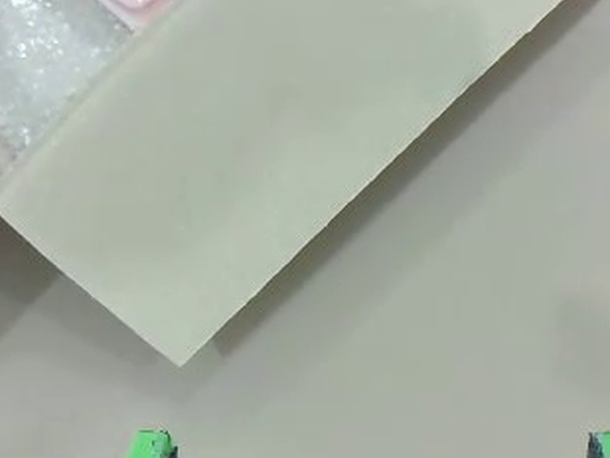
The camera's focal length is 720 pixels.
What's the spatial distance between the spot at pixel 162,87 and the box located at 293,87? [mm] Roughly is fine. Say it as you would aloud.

sixty-one millimetres

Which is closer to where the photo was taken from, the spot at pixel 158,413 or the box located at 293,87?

the box located at 293,87

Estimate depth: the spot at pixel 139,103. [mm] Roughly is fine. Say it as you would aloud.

three hundred twenty millimetres

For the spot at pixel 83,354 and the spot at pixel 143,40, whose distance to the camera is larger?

the spot at pixel 83,354

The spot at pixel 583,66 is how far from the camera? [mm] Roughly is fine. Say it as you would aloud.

three hundred seventy-eight millimetres

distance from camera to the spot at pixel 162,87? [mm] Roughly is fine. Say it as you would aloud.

three hundred twenty millimetres

